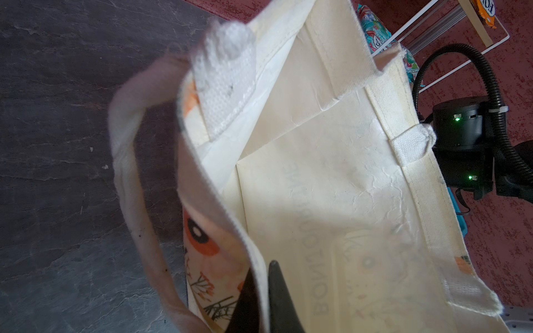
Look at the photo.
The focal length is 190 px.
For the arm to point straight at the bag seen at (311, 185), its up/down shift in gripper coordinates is 6 cm down.
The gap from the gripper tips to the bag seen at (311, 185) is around 19 cm.
